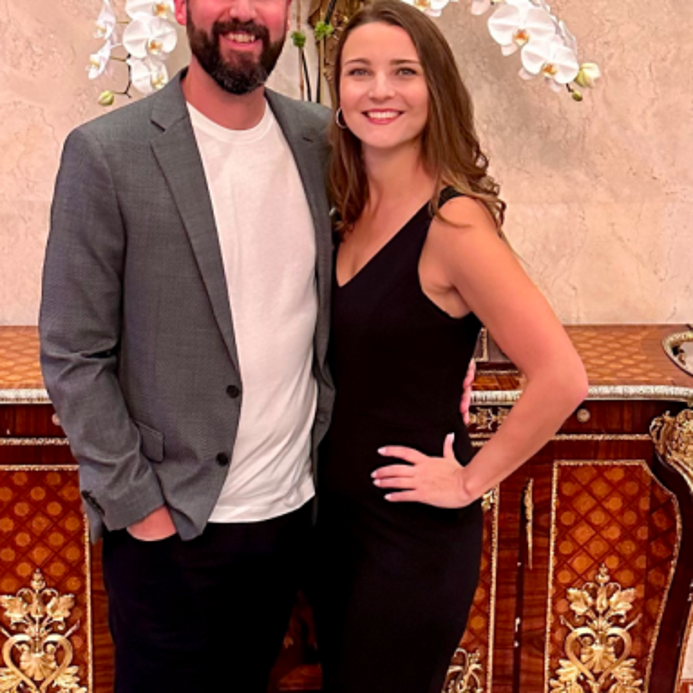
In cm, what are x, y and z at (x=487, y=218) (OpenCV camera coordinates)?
(20, -18, 188)

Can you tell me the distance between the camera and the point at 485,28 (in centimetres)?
284

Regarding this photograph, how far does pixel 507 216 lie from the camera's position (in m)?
2.95

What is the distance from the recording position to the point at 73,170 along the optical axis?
6.13 ft

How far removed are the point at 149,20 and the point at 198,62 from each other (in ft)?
1.87

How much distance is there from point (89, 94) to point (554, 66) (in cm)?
97

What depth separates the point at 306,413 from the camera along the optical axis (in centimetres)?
202

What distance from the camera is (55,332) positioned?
1881 millimetres

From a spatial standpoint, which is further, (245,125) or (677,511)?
(677,511)

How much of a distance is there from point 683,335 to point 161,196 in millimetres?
1406

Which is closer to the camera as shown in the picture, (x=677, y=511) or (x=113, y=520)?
(x=113, y=520)

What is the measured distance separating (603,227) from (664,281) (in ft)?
0.61

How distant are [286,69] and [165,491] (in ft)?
3.95

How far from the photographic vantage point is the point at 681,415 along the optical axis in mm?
2472

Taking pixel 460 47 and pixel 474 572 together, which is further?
pixel 460 47

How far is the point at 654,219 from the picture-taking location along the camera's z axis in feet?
9.68

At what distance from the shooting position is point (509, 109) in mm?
2885

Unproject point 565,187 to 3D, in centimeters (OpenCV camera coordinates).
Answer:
(47, -34, 293)

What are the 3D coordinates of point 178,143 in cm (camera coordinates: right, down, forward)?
(-24, -29, 191)

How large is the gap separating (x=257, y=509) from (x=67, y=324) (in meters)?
0.39

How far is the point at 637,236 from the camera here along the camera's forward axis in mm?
2957
